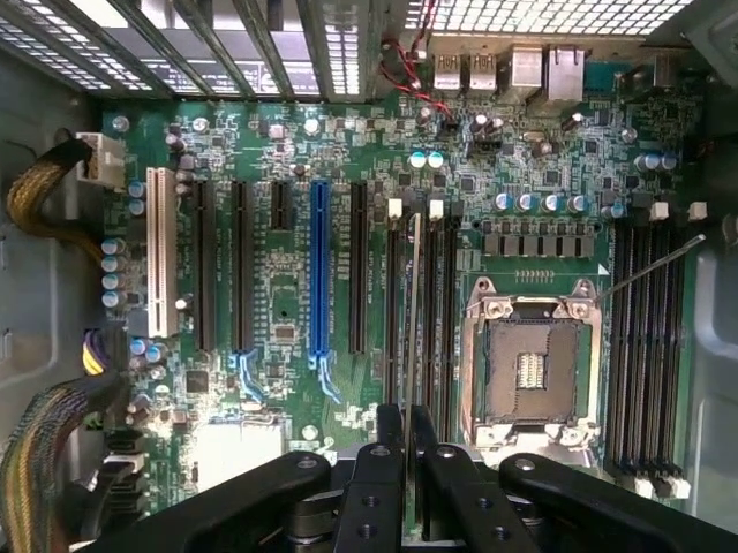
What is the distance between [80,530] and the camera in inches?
7.84

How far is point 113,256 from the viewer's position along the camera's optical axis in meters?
0.234

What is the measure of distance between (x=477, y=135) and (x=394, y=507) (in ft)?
0.669

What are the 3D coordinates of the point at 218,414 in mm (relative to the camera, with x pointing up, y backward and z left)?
(-73, -247, 82)

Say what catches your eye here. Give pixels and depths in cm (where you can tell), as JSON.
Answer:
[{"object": "empty processor socket", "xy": [526, 368], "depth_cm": 24.7}, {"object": "ram", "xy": [413, 311]}]

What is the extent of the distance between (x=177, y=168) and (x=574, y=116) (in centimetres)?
20.8

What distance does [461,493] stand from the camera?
0.088 meters

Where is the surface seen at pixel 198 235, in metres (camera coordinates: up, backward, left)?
(0.024, -0.232, 0.087)

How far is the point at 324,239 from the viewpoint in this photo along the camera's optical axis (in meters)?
0.233

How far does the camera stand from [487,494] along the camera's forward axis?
0.287ft

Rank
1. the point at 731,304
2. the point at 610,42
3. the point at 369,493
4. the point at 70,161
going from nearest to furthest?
the point at 369,493 < the point at 70,161 < the point at 610,42 < the point at 731,304

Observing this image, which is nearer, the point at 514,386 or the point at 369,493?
the point at 369,493

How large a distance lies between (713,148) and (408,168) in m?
0.159

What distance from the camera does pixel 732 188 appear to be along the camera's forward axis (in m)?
0.224

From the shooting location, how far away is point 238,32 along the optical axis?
0.545 feet

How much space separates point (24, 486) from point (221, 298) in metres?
0.113

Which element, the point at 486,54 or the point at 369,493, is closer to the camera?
the point at 369,493

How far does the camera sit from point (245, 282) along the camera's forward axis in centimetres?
23.7
